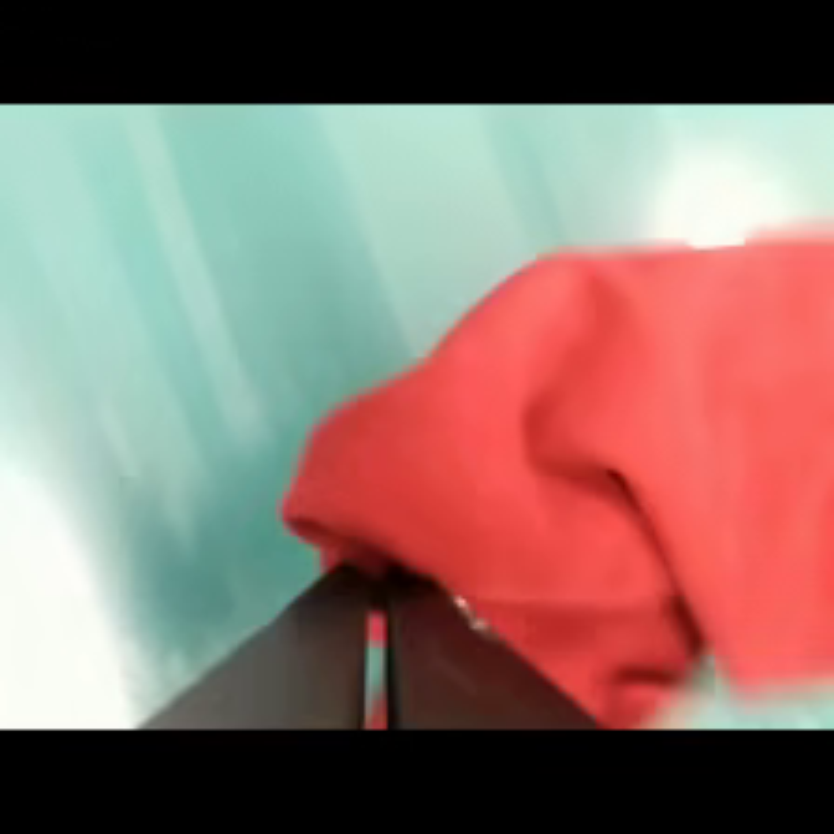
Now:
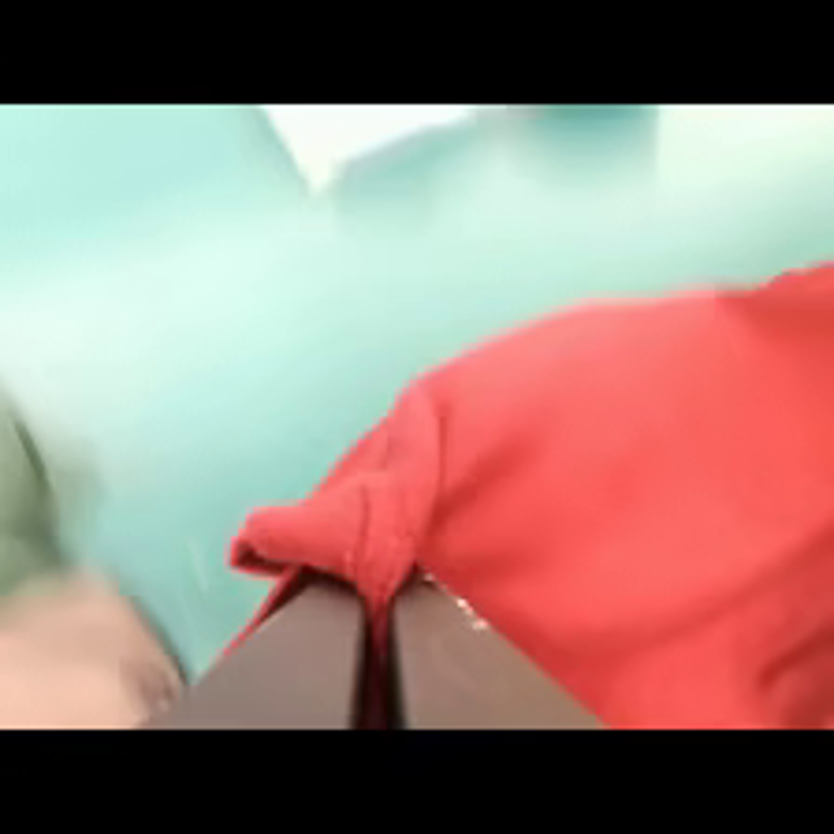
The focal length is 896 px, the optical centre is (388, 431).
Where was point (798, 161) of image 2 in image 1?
out of view
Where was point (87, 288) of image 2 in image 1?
out of view
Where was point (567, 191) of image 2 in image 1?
out of view
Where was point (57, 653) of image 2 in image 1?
out of view
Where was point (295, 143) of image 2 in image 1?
out of view
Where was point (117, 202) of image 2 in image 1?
out of view
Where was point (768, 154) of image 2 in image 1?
out of view
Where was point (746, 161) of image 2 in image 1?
out of view
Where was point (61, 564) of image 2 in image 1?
out of view
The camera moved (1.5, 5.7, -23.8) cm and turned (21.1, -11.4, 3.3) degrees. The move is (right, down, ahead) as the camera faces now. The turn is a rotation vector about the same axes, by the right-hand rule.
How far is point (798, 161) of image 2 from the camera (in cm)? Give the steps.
In image 1: out of view, so can't triangulate
Depth ≈ 75.0 cm
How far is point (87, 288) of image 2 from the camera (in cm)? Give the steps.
In image 1: out of view, so can't triangulate
Depth ≈ 66.9 cm
